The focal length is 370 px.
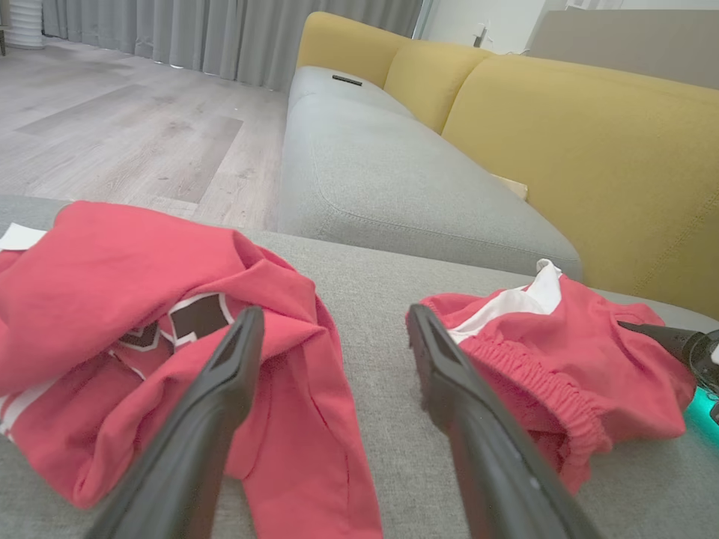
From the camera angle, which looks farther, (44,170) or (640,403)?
(44,170)

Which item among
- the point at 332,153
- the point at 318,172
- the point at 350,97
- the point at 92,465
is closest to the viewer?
the point at 92,465

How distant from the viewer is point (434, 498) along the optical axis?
17.5 cm

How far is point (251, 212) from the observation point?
119.6 cm

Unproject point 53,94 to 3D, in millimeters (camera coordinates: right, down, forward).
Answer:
(-1464, -845, 1640)

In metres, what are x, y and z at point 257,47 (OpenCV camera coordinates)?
(-0.882, -1.920, 3.152)

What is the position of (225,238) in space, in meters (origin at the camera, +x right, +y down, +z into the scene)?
(-0.061, -0.014, 0.164)

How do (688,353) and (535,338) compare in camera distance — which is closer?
(535,338)

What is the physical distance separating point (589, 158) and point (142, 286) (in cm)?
94.1

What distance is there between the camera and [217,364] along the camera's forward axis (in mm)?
81

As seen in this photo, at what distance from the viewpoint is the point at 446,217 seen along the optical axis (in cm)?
63.9

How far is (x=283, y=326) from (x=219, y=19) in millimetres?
3708

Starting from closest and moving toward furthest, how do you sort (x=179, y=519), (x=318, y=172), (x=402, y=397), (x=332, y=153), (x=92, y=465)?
(x=179, y=519) → (x=92, y=465) → (x=402, y=397) → (x=318, y=172) → (x=332, y=153)

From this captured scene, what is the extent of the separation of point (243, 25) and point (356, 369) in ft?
11.99

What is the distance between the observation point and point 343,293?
0.990 ft

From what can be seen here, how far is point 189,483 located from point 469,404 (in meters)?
0.05

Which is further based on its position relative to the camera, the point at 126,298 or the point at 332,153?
the point at 332,153

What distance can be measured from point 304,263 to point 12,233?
0.677 feet

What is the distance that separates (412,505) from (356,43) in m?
2.83

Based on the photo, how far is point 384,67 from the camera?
2545mm

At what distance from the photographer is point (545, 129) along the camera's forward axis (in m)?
0.99

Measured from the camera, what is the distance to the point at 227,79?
10.308 ft

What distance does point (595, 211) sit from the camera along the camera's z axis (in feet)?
2.57
